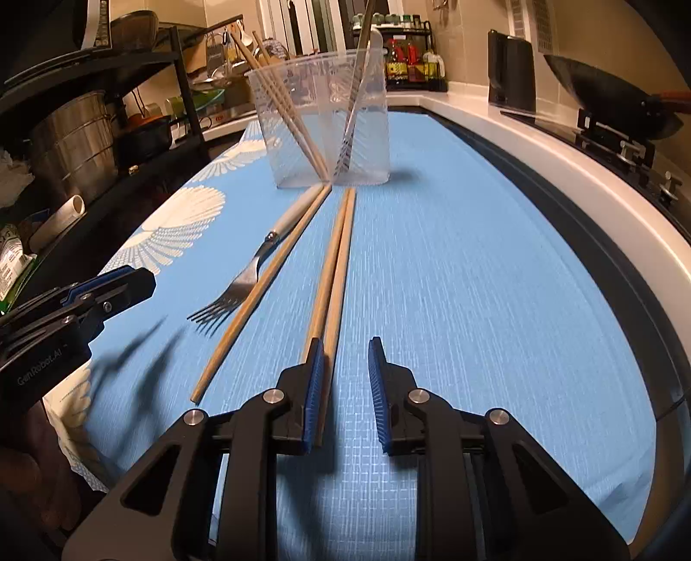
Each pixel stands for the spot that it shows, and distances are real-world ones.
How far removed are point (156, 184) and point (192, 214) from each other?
60.3 centimetres

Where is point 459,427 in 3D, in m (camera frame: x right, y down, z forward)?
(0.033, 0.042, 0.063)

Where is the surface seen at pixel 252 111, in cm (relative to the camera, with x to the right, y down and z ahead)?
(-51.6, -96.2, 118.8)

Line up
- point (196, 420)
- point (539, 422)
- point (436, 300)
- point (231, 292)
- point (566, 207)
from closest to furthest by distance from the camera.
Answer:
point (196, 420)
point (539, 422)
point (436, 300)
point (231, 292)
point (566, 207)

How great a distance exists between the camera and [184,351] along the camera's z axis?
142mm

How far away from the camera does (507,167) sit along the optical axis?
0.999 feet

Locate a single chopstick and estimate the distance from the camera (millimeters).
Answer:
[263,285], 170 millimeters

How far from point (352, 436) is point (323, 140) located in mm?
275

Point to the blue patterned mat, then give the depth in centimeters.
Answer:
(475, 302), 14.5 centimeters

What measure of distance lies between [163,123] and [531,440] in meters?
1.04

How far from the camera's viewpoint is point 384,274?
172 mm

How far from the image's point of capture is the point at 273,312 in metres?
0.16

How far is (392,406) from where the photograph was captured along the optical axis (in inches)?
3.06

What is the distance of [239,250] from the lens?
0.22 meters

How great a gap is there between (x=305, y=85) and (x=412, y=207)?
170 millimetres

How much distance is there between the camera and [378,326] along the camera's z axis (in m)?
0.14

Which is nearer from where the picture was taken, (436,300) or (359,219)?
(436,300)

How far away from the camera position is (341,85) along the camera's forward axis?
213 mm

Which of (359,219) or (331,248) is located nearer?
(331,248)

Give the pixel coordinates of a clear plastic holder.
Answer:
(321, 121)
